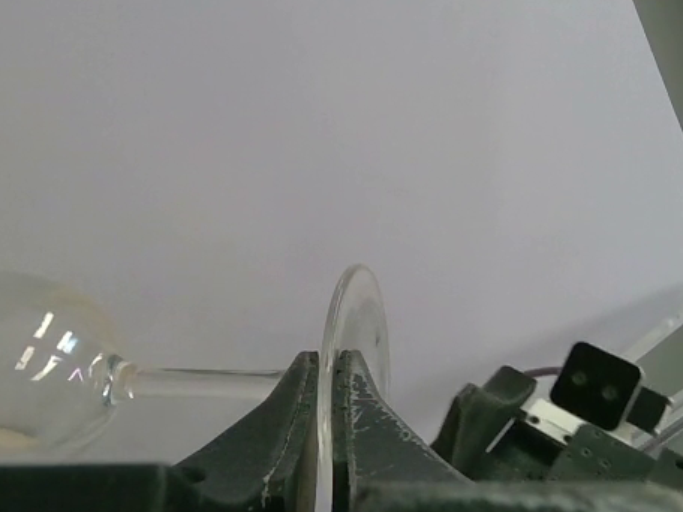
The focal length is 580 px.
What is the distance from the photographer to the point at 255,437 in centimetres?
8.9

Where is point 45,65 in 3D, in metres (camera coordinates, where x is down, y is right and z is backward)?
(-0.155, -0.240, -0.481)

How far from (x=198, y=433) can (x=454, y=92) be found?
45.1cm

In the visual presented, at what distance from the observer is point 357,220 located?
59.7cm

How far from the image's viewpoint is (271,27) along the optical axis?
1.674ft

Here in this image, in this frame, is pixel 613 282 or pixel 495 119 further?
pixel 613 282

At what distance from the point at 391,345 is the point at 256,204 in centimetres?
22.9

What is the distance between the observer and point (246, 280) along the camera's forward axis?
586 millimetres

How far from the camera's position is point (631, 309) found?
0.733m

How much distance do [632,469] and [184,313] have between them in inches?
17.12

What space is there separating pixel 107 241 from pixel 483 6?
410 millimetres

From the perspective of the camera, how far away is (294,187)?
566 millimetres

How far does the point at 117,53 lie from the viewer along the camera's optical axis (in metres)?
0.489

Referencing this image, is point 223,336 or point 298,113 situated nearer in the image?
point 298,113

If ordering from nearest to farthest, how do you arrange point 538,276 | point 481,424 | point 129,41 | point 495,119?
point 481,424 → point 129,41 → point 495,119 → point 538,276

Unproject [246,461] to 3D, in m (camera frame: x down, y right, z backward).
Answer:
(0.028, -0.013, -0.079)

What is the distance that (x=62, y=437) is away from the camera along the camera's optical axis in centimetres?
58.1
